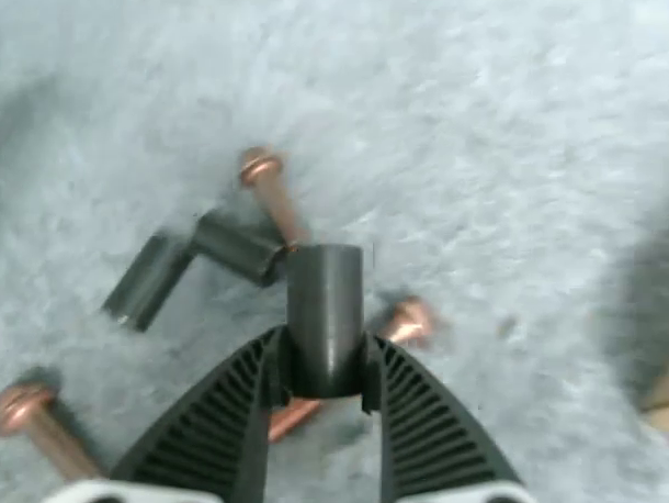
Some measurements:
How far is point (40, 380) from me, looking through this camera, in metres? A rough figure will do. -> about 0.18 metres
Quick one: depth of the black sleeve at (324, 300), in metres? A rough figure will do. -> about 0.13 metres
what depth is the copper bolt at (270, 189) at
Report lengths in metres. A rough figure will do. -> about 0.20 metres
